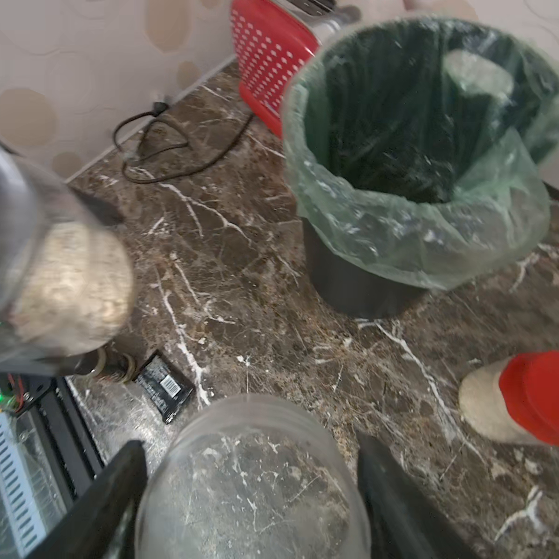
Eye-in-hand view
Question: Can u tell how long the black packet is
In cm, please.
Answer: 7.7 cm

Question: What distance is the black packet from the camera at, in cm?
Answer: 42.5 cm

